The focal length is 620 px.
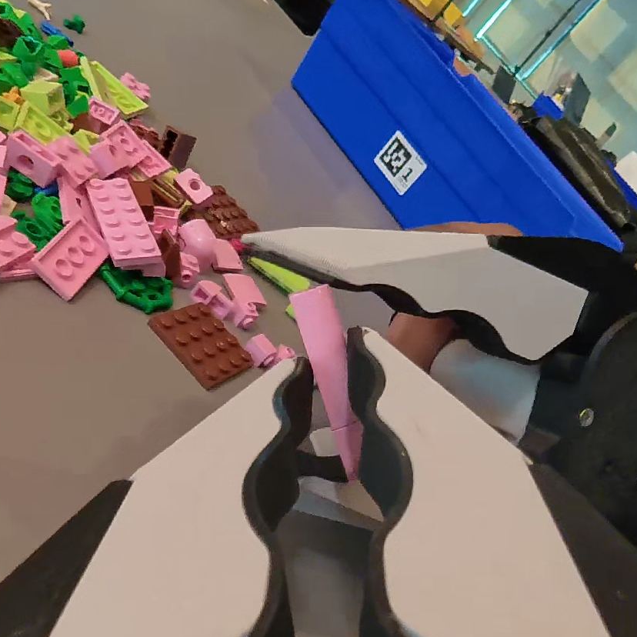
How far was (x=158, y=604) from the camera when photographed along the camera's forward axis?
70 mm

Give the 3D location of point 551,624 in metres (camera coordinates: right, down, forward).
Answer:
(0.027, 0.036, 0.067)

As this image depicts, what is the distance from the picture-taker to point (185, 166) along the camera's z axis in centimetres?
32.2

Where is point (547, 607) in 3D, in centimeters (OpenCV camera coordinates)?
(2.8, 3.5, 6.9)

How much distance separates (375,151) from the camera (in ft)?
1.75

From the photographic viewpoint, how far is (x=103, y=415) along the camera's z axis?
0.592 ft

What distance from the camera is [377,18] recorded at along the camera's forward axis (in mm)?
528

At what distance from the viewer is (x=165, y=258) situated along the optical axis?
0.24m

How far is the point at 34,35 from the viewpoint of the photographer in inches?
11.83

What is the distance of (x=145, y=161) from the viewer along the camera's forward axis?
278 millimetres

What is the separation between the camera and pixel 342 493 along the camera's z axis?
0.16 m
